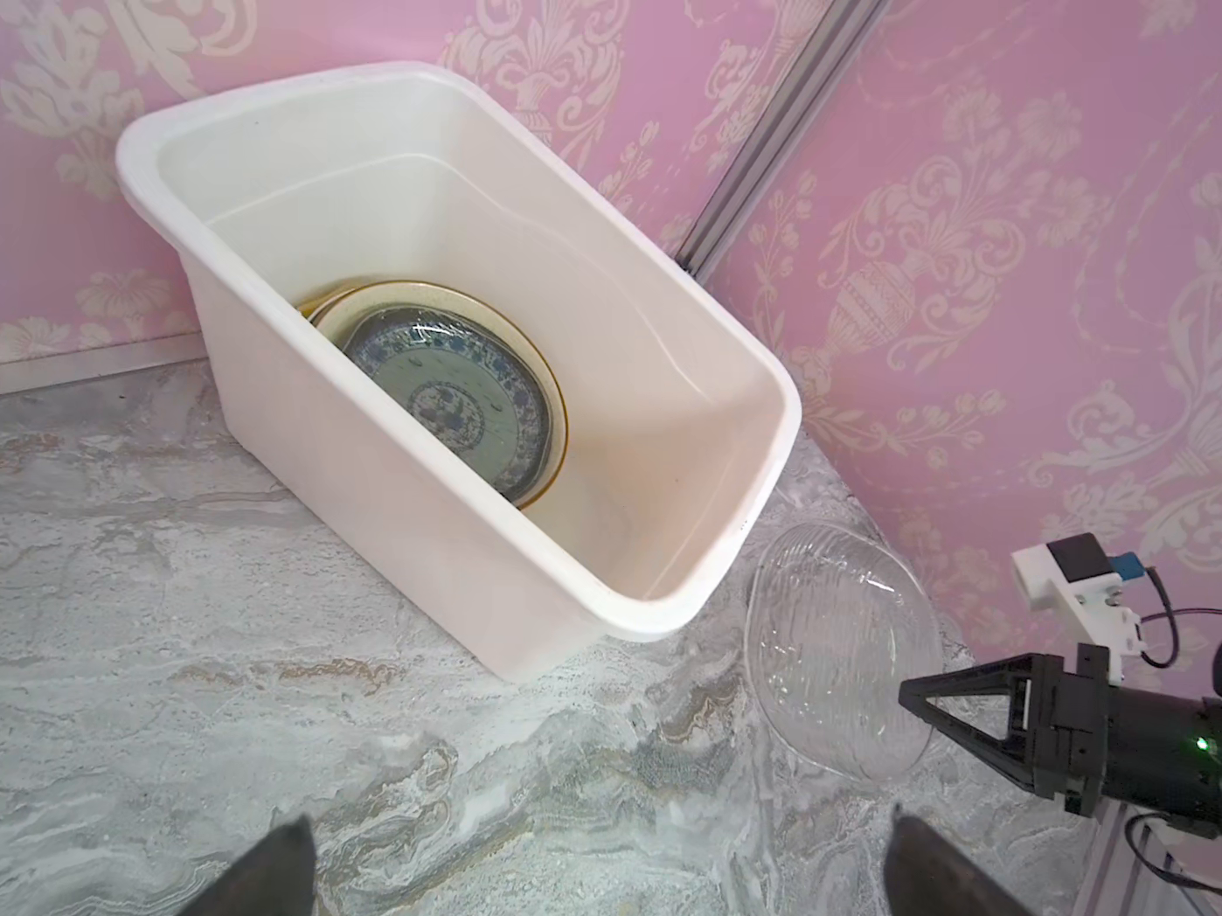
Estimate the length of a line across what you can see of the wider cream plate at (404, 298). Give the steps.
True size ≈ 17.3 cm
Edge pixels: (369, 286), (564, 462)
Apparent size = √((564 - 369)² + (462 - 286)²) = 263 px
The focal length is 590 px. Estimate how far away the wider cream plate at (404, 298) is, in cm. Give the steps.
Distance = focal length × true size / apparent size = 590 × 17.3 / 263 = 38.8 cm
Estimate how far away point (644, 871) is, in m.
0.381
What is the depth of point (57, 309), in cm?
37.1
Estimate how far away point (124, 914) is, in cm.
27.5
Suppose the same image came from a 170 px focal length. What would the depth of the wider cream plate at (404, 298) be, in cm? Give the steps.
Distance = focal length × true size / apparent size = 170 × 17.3 / 263 = 11.2 cm
